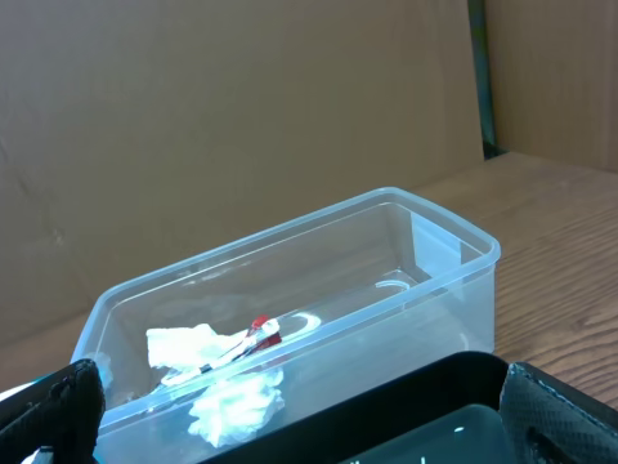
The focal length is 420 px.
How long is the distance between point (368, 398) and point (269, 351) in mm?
75

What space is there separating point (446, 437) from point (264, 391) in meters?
0.124

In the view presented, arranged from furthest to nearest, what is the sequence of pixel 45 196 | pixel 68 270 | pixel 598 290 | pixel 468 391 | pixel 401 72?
pixel 401 72 → pixel 68 270 → pixel 45 196 → pixel 598 290 → pixel 468 391

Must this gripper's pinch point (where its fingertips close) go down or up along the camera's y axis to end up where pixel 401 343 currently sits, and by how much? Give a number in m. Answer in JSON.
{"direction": "down", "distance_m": 0.044}

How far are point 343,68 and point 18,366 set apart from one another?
585mm

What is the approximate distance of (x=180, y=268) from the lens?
40.8 centimetres

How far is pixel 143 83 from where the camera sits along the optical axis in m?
0.523

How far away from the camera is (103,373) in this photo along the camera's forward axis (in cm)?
31.9

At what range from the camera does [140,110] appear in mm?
533

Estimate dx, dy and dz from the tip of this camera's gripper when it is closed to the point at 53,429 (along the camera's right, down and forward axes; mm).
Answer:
(-46, 3, -18)

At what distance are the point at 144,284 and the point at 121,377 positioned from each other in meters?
0.088

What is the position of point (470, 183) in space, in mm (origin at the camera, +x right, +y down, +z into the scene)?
(249, -75, 649)

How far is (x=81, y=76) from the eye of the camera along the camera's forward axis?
1.642 ft

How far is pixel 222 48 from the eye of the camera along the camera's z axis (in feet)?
1.763

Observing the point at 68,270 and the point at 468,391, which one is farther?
the point at 68,270

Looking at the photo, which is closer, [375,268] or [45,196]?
[375,268]

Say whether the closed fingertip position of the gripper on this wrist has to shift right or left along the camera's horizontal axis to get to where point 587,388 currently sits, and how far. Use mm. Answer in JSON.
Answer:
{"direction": "right", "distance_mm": 192}

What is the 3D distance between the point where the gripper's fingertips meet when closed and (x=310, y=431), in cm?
19.9

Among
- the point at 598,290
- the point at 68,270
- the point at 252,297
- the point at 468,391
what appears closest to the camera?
the point at 468,391

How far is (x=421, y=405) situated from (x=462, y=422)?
0.098ft

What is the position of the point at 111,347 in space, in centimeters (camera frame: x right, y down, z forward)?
(-16.9, 9.9, 35.3)

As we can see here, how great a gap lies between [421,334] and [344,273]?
174mm

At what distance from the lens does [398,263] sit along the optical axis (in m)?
0.466

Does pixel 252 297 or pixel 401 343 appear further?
pixel 252 297

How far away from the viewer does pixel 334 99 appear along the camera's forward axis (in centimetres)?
60.3

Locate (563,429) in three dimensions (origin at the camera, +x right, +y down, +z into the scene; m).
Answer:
(0.045, 0.035, 0.075)

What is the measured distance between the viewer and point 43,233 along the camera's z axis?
54.7 centimetres
